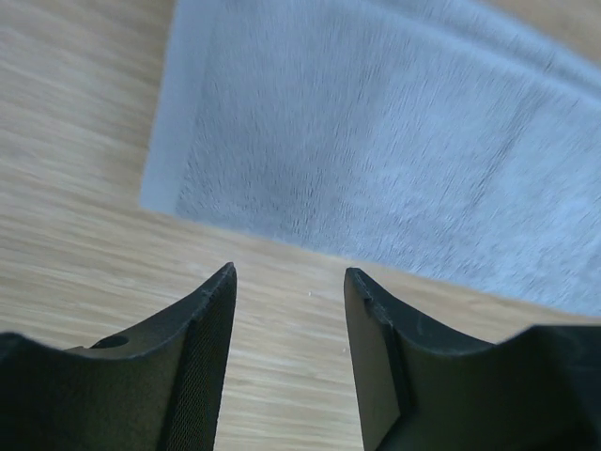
How far ahead of the fingertips is the grey towel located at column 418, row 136, measured along the gripper's pointing direction? No need to be exact.
Answer:
7 cm
Horizontal alignment with the grey towel requires moving which way, left or right?
Answer:
Right
